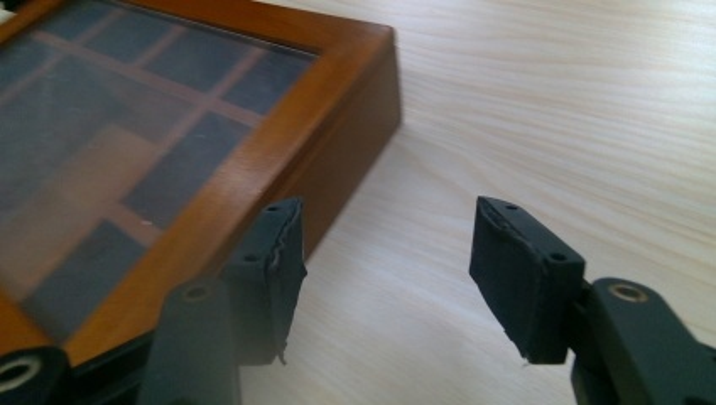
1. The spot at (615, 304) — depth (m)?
0.061 m
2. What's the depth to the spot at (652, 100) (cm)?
20.2 cm
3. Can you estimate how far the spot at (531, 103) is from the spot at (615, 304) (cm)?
18.2 cm
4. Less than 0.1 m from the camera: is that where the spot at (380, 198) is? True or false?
False
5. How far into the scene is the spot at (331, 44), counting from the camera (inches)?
6.9 in
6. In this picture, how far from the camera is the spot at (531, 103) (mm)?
215 mm
